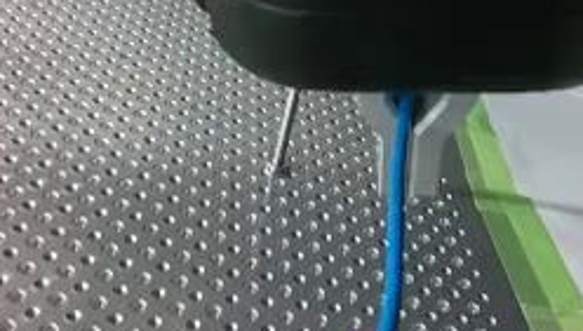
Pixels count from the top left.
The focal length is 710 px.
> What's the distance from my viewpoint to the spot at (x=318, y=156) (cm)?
Approximately 53.6 centimetres.
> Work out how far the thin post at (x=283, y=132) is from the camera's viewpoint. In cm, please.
The depth is 49.5 centimetres.
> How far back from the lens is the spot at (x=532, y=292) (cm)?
Close to 46.2 centimetres.
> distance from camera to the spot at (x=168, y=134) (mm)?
522 millimetres from the camera.
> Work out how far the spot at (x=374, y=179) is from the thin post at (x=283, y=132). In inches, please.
Looks like 3.2 inches.
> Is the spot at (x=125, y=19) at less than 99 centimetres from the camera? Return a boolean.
true
